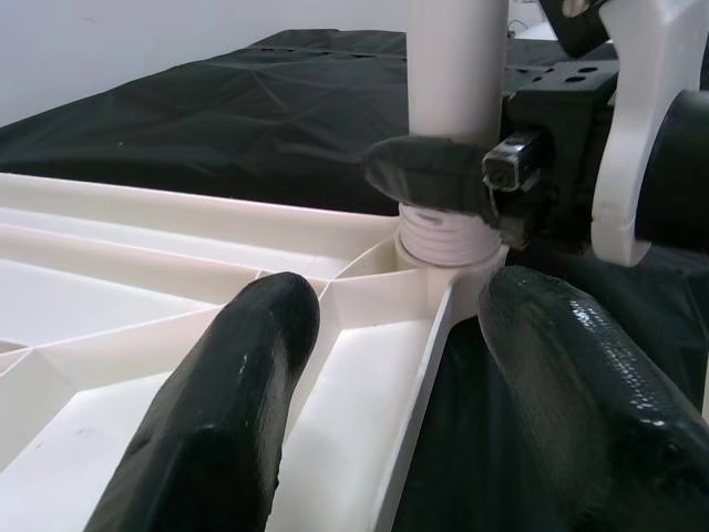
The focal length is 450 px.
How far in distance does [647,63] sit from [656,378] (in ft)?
0.303

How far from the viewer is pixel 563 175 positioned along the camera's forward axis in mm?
141

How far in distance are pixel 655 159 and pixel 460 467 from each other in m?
0.115

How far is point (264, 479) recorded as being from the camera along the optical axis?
0.065m

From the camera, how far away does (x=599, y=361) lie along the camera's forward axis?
62 mm

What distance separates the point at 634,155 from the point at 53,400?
22.7 centimetres

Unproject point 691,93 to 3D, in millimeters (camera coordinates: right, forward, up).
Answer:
(94, 127, 48)

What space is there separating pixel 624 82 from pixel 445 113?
0.177 feet

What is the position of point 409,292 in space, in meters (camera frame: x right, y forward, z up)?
(0.023, 0.204, -0.013)

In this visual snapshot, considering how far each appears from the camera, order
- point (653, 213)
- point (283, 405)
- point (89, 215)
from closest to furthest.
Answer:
point (283, 405) < point (653, 213) < point (89, 215)

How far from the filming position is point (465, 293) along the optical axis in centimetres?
19.7

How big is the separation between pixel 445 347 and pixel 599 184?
9.1 centimetres

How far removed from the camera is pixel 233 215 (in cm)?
25.2

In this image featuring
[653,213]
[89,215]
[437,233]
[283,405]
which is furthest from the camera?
[89,215]

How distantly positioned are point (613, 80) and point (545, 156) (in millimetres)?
28

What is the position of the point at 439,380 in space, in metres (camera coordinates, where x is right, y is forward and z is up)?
(0.032, 0.182, -0.047)

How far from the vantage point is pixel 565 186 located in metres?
0.142

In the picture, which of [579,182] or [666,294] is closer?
[579,182]

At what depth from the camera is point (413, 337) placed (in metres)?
0.203

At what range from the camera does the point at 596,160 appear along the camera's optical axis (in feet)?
0.441

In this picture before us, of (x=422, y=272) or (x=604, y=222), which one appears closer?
(x=604, y=222)

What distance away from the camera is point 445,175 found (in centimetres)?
15.0
